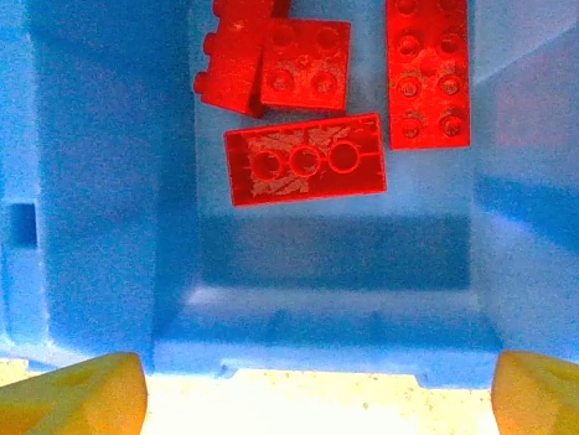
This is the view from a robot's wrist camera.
### Quick one: depth of the red bricks at <306, 158>?
Roughly 20.1 centimetres.

### How far off is the blue tray at <98, 143> from whoever took this picture?
Roughly 14.4 centimetres.

### is the spot at pixel <424, 272> nearer to camera compared to the spot at pixel <572, 34>
Write 1 for yes and 0 for no.
0

